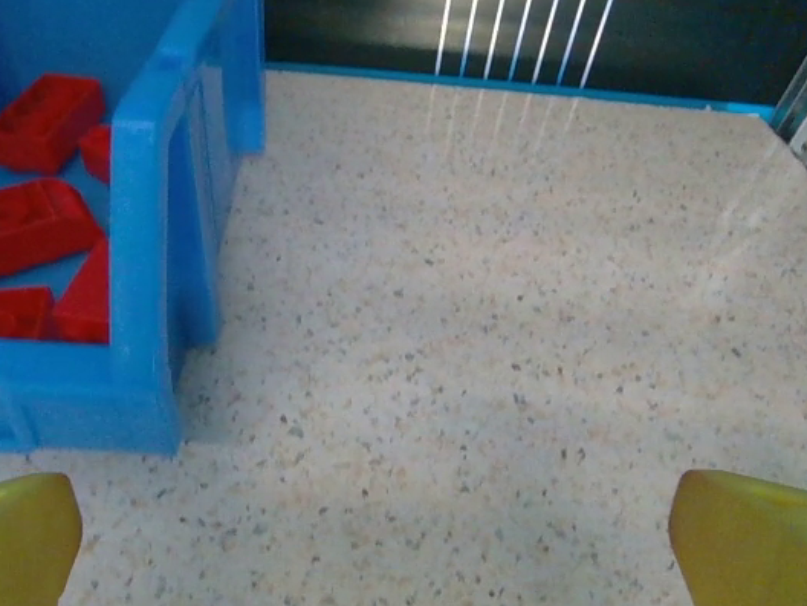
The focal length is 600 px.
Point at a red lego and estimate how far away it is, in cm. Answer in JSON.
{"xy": [31, 138], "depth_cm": 28.0}
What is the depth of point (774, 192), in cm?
34.5
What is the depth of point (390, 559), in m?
0.179
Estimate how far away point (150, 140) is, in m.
0.138
